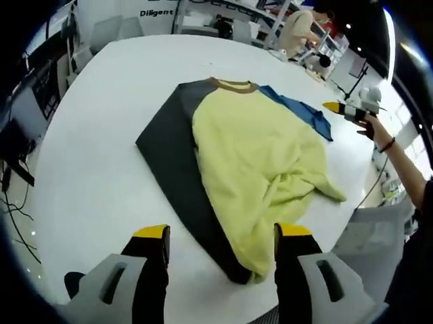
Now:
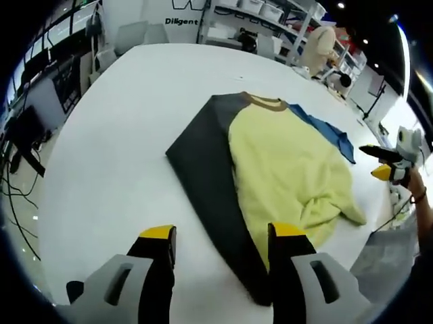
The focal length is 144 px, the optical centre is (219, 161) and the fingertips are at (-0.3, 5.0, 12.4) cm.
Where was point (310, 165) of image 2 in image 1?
[278, 143]
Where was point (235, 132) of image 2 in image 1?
[198, 117]
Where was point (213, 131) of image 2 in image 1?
[178, 118]
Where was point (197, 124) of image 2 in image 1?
[163, 113]
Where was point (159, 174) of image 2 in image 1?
[131, 163]
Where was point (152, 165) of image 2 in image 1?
[125, 155]
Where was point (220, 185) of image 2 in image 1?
[183, 167]
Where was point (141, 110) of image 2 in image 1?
[114, 105]
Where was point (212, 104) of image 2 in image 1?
[179, 92]
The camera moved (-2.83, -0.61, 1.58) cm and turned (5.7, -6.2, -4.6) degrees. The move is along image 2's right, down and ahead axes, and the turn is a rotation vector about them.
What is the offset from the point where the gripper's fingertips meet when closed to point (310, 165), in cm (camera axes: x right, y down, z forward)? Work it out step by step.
Same point in image 1: (278, 143)
Lens distortion: too large to triangulate
Depth ≈ 23.7 cm
Right of the camera ≈ 17.4 cm
Down from the camera ≈ 0.6 cm
Offset = (right, down, depth) − fingertips = (17.4, 0.6, 23.7) − (-0.3, 5.0, 12.4) = (17.7, -4.4, 11.3) cm
Is that point where the fingertips would close? no
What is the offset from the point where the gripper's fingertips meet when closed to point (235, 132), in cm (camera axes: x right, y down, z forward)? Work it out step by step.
Same point in image 1: (198, 117)
Lens distortion: small
With the camera's turn undone = (198, 117) rotated by (-5.7, 6.2, 4.6) degrees = (217, 132)
Parallax in x = 217 − 235 = -18 px
Pixels from centre = 217 − 219 = -2 px
Depth = (focal length × move right − pixels from centre × move ahead) ÷ parallax = (144 × (-2.83) − (-2) × 1.58) ÷ (-18) = (-407.52 − (-3.16)) ÷ (-18) = -404.36 ÷ (-18) = 22.5 cm
Right of the camera ≈ 2.5 cm
Down from the camera ≈ -4.7 cm
Offset = (right, down, depth) − fingertips = (2.5, -4.7, 22.5) − (-0.3, 5.0, 12.4) = (2.8, -9.7, 10.1) cm
Is that point where the fingertips would close? no
